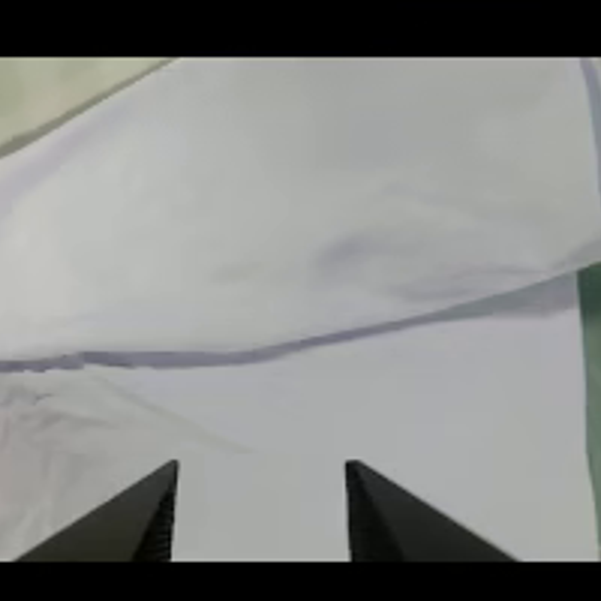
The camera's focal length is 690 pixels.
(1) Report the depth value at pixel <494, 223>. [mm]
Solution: 274mm.
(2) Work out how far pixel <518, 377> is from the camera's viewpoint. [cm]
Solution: 27.2cm.
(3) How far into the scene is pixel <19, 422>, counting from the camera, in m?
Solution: 0.468m.
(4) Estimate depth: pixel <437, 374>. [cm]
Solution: 29.2cm.
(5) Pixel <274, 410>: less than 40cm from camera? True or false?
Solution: True.
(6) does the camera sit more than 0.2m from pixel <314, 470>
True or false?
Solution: True.
